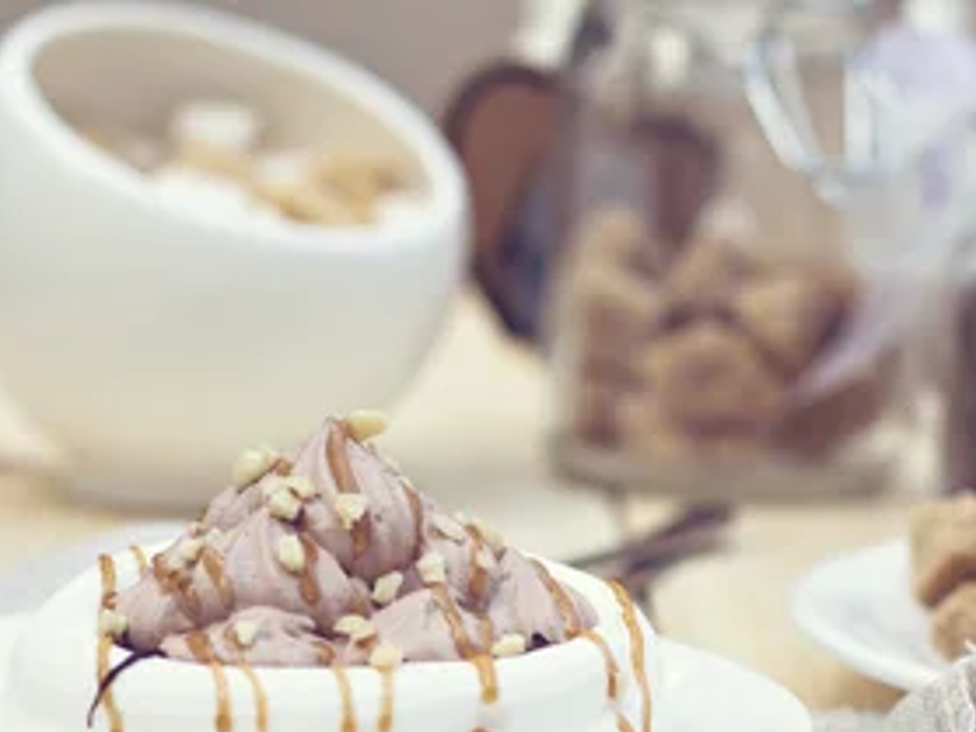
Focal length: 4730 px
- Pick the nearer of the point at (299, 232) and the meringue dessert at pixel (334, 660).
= meringue dessert at pixel (334, 660)
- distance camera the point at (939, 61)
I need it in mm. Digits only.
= 1035
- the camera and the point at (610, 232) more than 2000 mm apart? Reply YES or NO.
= NO
